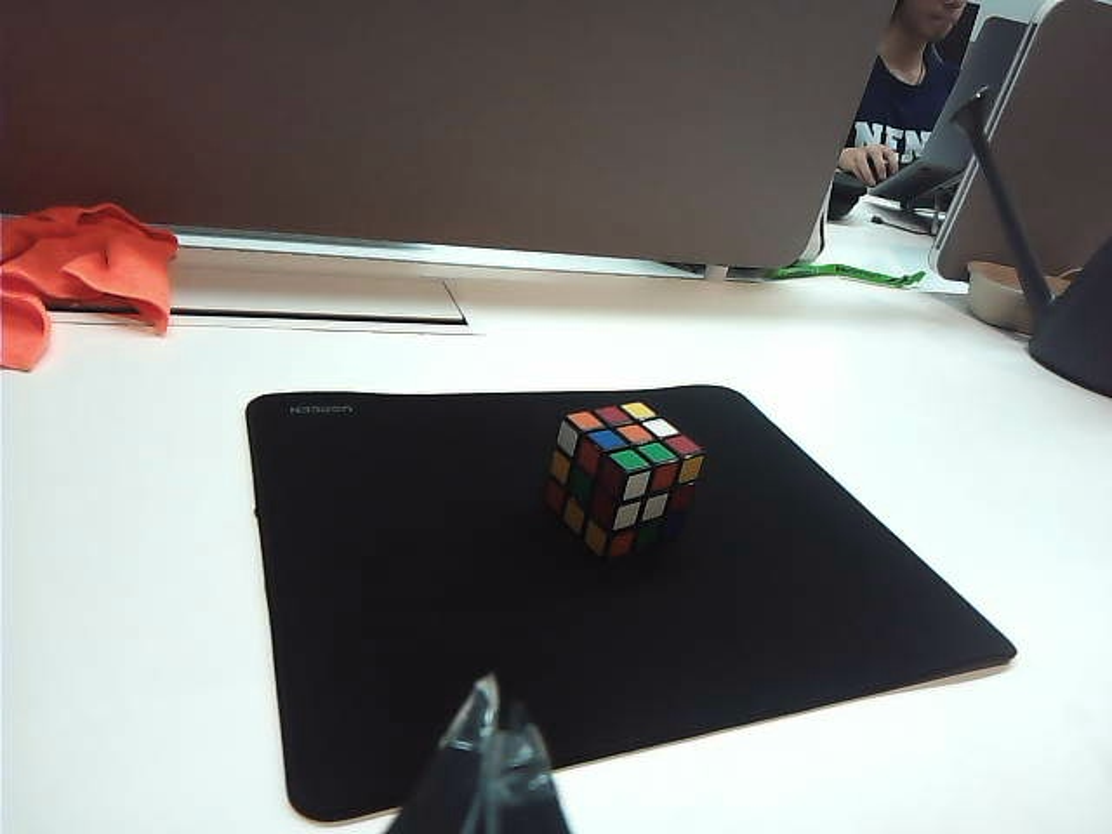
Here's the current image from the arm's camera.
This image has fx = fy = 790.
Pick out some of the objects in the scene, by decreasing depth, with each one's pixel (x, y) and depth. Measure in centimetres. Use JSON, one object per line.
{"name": "gray laptop", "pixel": [987, 61], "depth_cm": 94.6}
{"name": "gray laptop", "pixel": [1050, 129], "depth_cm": 89.7}
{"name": "black desk lamp", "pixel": [1072, 330], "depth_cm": 81.6}
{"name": "gray laptop", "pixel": [713, 131], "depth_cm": 76.5}
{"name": "orange cloth", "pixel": [99, 252], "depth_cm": 56.7}
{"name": "rubik's cube", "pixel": [622, 478], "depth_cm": 39.0}
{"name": "black mouse pad", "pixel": [414, 553], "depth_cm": 38.7}

